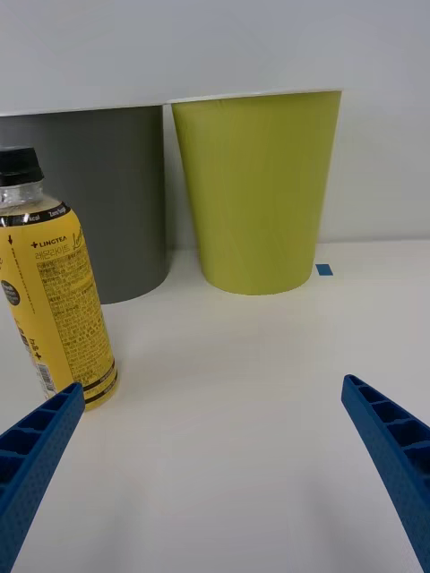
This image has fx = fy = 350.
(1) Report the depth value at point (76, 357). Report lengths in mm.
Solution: 268 mm
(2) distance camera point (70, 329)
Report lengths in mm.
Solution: 257 mm
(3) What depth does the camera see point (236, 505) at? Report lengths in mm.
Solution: 218 mm
